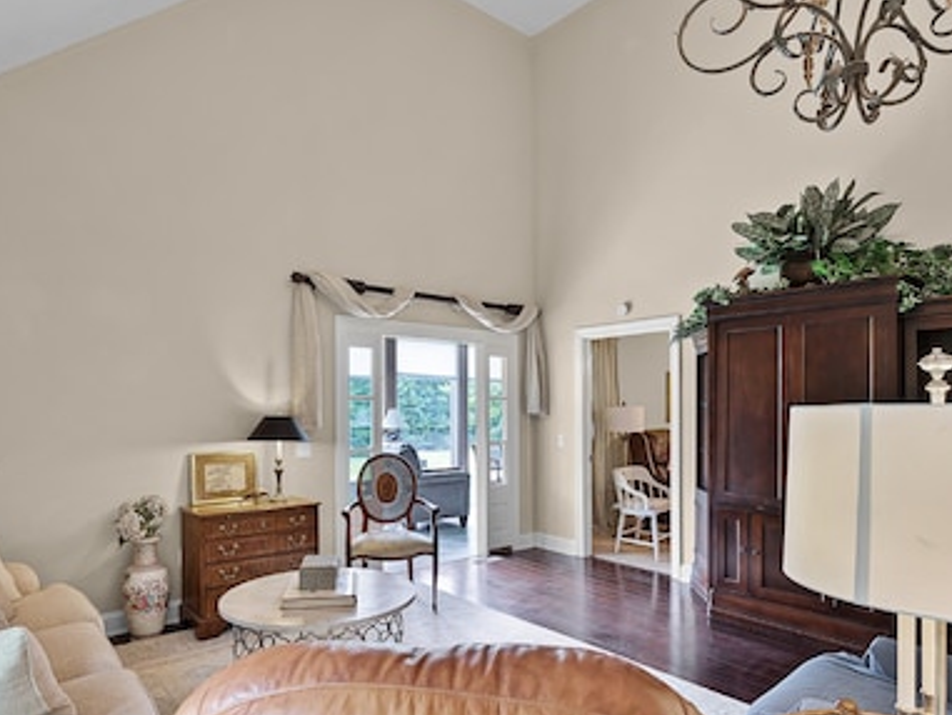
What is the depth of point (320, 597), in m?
2.695
